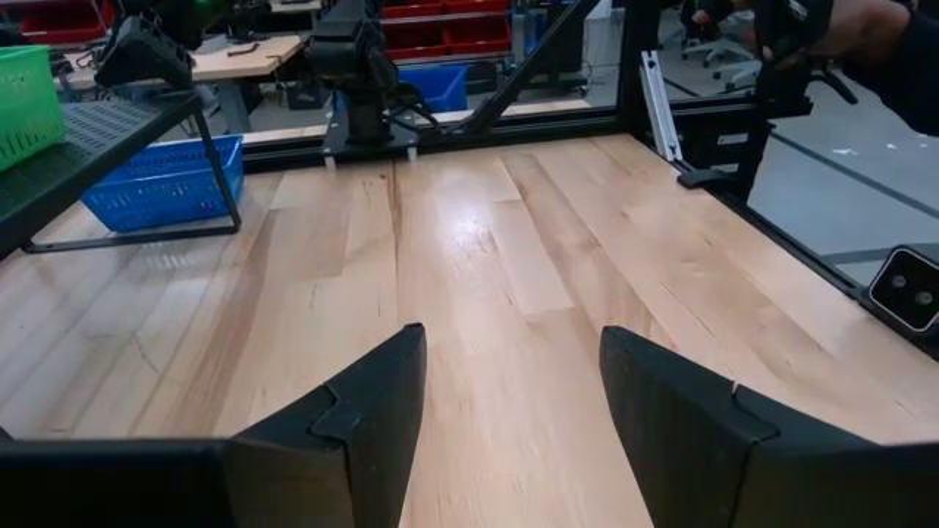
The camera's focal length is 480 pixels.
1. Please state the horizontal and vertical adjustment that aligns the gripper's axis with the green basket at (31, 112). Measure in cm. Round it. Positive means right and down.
[-29, -5]
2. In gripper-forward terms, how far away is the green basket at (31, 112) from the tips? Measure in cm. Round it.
21
